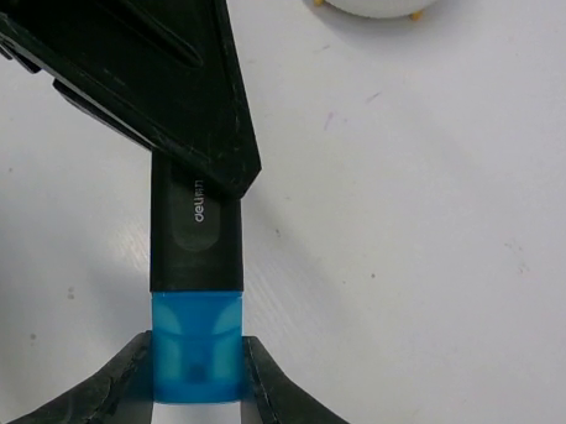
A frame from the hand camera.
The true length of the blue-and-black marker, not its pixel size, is 6 centimetres.
